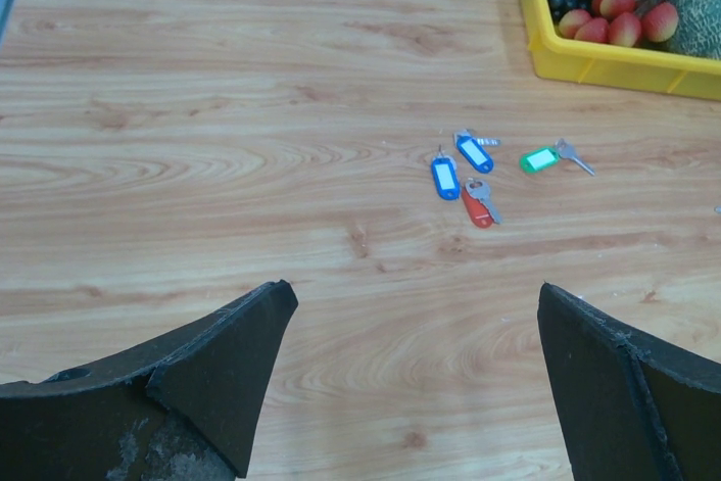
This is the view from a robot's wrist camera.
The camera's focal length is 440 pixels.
Prompt: Am I to the right of the blue-tagged key at (443, 163), meaning I should slide left?
Response: No.

Prompt: how far is the blue-tagged key at (443, 163) in front of gripper along the direction its pointing
Response: 259 mm.

Prompt: Say how far the tool tip is from the green tag.
Response: 368 mm.

